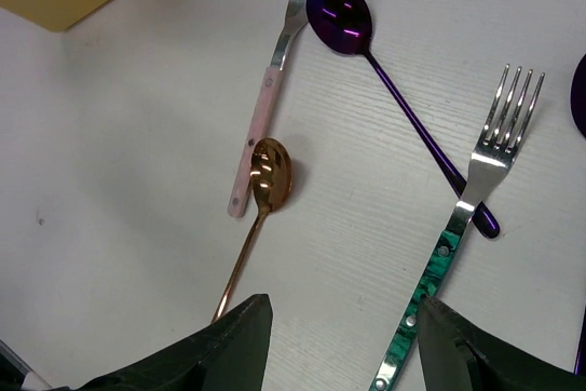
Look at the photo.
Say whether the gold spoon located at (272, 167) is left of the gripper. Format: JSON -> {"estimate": true}
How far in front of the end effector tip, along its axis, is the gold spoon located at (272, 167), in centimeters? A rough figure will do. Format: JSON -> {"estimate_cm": 15}
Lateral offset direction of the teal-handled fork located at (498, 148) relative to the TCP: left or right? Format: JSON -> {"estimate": "right"}
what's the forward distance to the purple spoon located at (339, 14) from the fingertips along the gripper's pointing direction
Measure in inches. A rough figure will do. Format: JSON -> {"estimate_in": 9}
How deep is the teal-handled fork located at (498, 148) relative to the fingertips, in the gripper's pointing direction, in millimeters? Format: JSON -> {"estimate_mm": 124}
